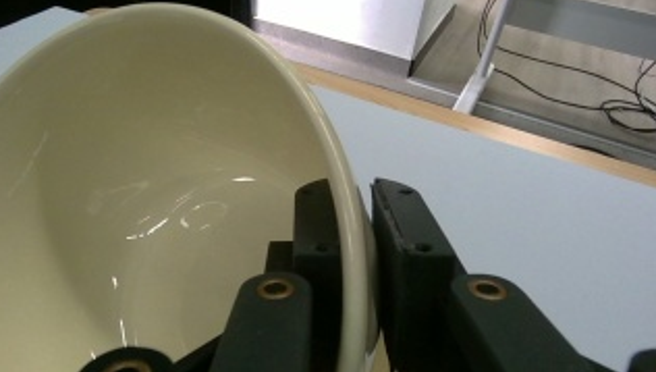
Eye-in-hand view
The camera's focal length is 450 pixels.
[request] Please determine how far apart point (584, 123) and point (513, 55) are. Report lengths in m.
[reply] 0.59 meters
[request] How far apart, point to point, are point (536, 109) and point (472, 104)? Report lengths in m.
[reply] 0.30 meters
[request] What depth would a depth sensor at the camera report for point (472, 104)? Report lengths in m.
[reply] 1.76 meters
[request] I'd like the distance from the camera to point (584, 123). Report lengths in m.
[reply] 1.80 meters
